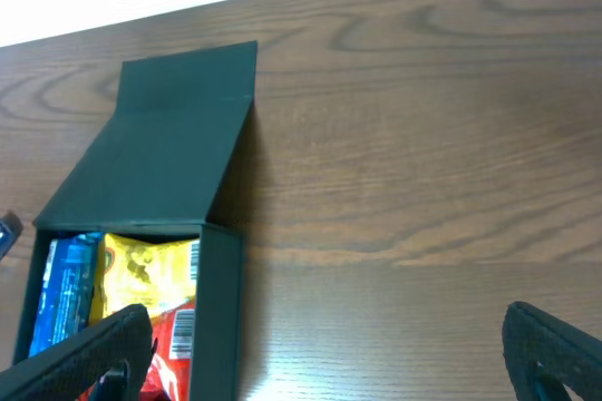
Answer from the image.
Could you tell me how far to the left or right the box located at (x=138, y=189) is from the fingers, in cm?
18.7 centimetres to the left

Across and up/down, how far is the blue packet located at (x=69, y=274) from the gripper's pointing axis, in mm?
252 millimetres to the left, then 145 millimetres down

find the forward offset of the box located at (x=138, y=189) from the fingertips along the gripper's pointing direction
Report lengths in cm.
26.2 centimetres

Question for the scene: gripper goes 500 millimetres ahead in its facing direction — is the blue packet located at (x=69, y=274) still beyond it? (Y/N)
N

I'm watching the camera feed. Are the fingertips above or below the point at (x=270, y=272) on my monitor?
below

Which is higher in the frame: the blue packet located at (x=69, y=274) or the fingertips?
the blue packet located at (x=69, y=274)

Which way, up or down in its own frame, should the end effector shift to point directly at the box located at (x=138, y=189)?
down

